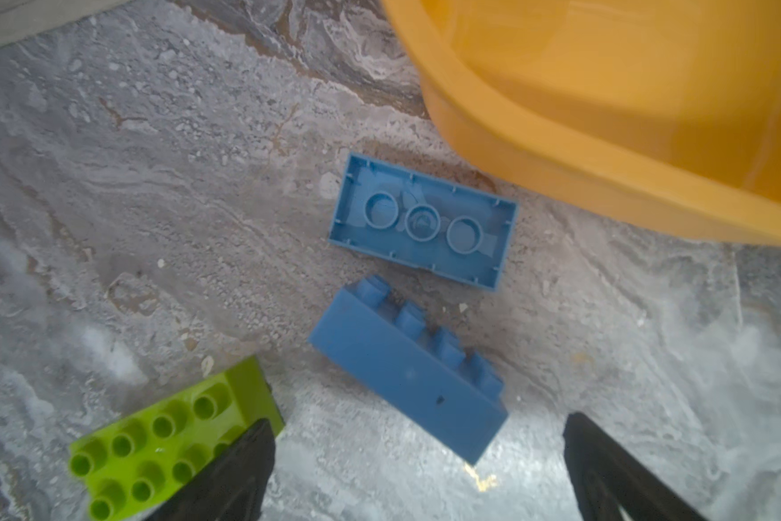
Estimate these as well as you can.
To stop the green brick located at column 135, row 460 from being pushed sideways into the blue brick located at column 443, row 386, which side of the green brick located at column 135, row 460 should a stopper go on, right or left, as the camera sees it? right
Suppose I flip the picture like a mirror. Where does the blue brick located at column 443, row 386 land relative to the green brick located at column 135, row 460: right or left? left
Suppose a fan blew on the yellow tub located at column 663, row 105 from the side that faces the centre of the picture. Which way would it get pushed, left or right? right
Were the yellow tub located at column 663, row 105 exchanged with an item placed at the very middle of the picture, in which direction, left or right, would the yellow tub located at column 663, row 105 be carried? left
